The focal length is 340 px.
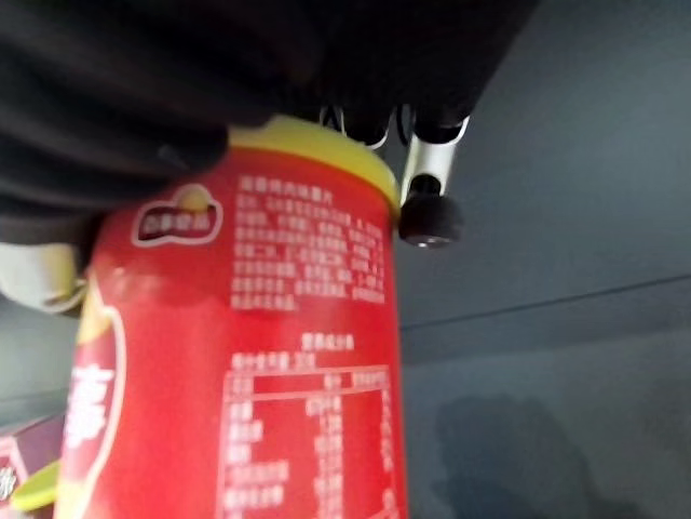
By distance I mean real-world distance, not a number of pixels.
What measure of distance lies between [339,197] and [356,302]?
0.022 m

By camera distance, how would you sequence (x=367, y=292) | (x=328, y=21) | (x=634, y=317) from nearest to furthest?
1. (x=328, y=21)
2. (x=367, y=292)
3. (x=634, y=317)

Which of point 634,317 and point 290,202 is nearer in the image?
point 290,202

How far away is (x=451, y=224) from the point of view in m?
0.100

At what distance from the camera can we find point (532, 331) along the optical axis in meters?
0.279

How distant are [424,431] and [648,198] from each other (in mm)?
261

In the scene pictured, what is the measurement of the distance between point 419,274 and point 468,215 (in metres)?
0.067

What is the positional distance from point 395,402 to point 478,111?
29.4 centimetres

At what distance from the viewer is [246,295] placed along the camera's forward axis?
0.198 ft

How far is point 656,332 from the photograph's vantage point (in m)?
0.239

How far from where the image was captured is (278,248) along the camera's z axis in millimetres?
63

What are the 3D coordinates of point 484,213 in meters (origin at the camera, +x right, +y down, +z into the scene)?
(0.132, -0.053, 0.291)

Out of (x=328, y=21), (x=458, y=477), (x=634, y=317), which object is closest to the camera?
(x=328, y=21)

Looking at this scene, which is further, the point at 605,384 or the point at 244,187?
the point at 605,384

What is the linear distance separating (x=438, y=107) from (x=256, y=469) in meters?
0.082

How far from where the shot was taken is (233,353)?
0.058m

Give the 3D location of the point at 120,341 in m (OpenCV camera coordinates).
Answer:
(-0.036, 0.011, 0.060)

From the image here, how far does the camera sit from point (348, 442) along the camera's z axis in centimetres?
6.3

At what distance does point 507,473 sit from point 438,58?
0.342 metres

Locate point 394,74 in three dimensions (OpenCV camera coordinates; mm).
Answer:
(13, -39, 66)

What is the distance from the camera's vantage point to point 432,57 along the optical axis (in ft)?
0.205

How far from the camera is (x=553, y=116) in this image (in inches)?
10.33

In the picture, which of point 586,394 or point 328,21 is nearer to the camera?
point 328,21
